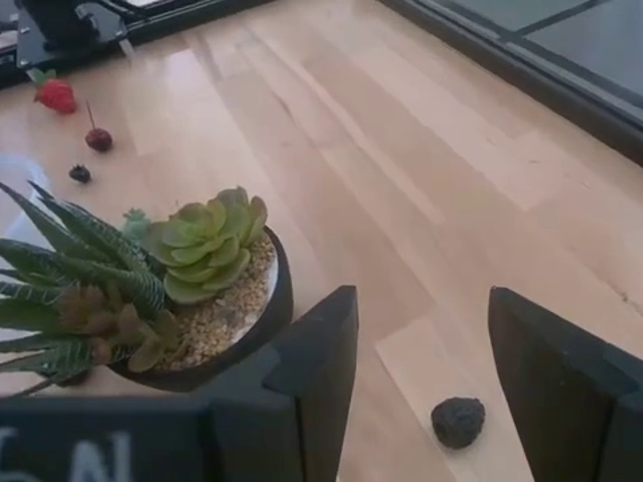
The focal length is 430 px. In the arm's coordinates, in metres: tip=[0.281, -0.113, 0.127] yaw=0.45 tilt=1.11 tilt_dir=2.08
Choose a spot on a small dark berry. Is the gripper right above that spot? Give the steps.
Small dark berry: at (458, 421)
Spot straight below the gripper: (443, 470)
Offset right in the picture ≈ 0.009 m
Offset up in the picture ≈ 0.019 m
Picture right, in the arm's axes = (cos(yaw), sin(yaw)) = (cos(0.45), sin(0.45)) = (0.900, 0.435)
Picture up, in the arm's axes = (-sin(yaw), cos(yaw)) = (-0.435, 0.900)
Move = offset right × picture right + offset up × picture up = 0.009 × (0.900, 0.435) + 0.019 × (-0.435, 0.900) = (0.000, 0.021) m
New position = tip + move = (0.281, -0.113) + (0.000, 0.021) = (0.281, -0.092) m
Length of the move = √(0.000² + 0.021²) = 0.021 m
Lined up (within 0.02 m)? 0.021 ≥ 0.02, so no
